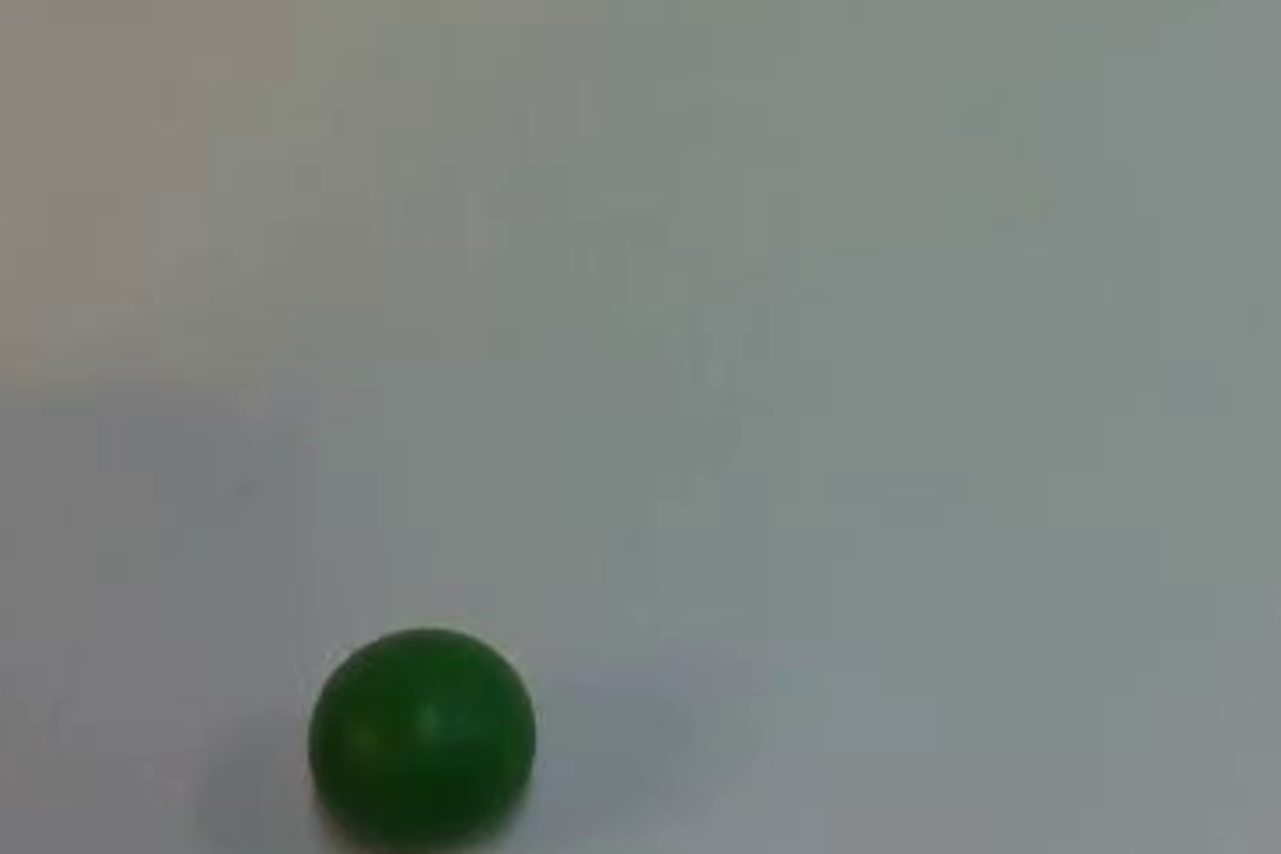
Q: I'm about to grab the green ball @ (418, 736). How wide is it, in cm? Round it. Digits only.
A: 4
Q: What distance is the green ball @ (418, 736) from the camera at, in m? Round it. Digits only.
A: 0.42
